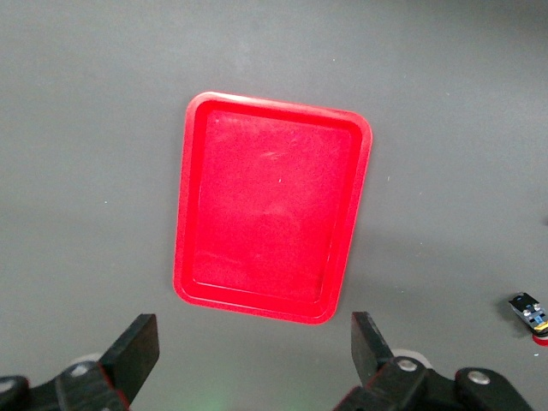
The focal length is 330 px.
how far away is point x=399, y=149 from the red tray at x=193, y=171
about 12.1 in

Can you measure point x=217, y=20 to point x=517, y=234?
about 21.6 in

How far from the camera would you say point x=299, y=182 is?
about 20.0 in

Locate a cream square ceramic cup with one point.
I can't find the cream square ceramic cup in this picture.

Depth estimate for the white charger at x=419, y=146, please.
I don't see any white charger in this image.

